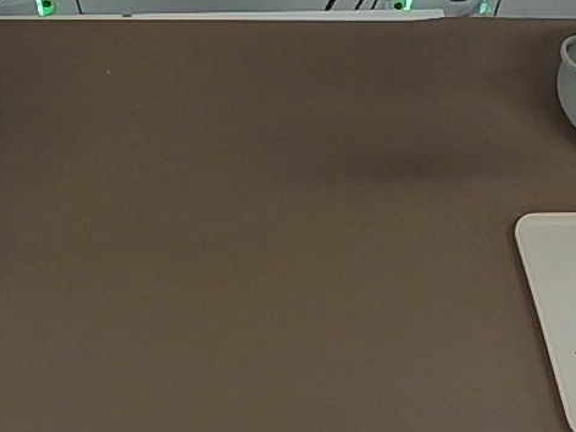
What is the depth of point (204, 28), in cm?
124.1
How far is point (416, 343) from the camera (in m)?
0.925
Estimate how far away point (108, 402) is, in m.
0.877
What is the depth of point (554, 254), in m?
0.992
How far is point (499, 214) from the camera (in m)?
1.034
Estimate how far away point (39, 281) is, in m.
0.963
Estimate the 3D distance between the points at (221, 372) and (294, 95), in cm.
45.2
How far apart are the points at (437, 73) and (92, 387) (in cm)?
70.5
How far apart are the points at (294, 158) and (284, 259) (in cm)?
16.7
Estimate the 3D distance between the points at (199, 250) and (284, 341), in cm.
16.5
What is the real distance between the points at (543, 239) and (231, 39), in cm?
56.1
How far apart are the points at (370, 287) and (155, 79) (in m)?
0.463
